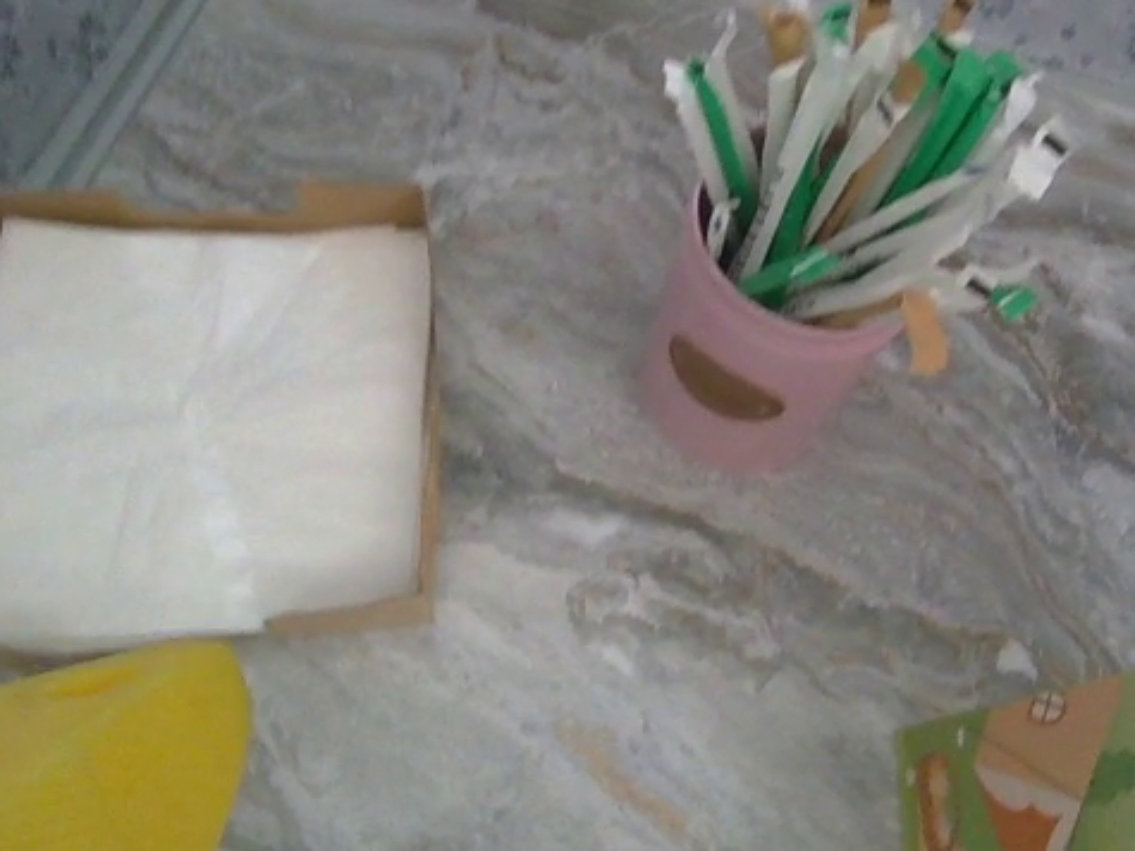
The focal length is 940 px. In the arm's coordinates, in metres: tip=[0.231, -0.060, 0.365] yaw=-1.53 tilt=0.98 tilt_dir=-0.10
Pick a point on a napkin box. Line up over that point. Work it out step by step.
Napkin box: at (173, 424)
Going straight down, the gripper lands at: (541, 830)
Error right in the image ≈ -0.180 m
Error up in the image ≈ 0.157 m
Image right, in the arm's axes = (cos(yaw), sin(yaw)) = (cos(-1.53), sin(-1.53)) = (0.041, -0.999)
Image up, in the arm's axes = (-sin(yaw), cos(yaw)) = (0.999, 0.041)
Move = error right × image right + error up × image up = -0.180 × (0.041, -0.999) + 0.157 × (0.999, 0.041) = (0.149, 0.186) m
New position = tip + move = (0.231, -0.060) + (0.149, 0.186) = (0.380, 0.126) m
Distance to move = √(0.149² + 0.186²) = 0.238 m
Lined up before the move (within 0.02 m)? 0.238 ≥ 0.02, so no
